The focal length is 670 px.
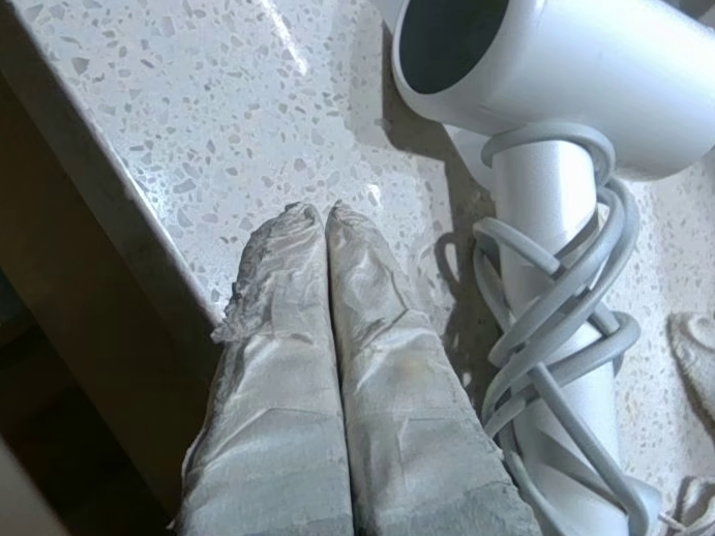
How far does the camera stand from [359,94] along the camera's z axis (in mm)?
261

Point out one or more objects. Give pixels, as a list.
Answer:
- speckled counter (180, 50)
- white hair dryer (563, 50)

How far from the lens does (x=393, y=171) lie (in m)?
0.266

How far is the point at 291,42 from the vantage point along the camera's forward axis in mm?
246

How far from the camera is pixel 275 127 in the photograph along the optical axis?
0.771ft

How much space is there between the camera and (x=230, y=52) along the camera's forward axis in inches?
9.10

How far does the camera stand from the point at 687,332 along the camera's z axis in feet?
1.126

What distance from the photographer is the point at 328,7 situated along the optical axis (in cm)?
25.9

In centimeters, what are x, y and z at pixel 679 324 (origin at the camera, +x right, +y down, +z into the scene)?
(15.5, 2.8, 34.9)

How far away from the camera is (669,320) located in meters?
0.352
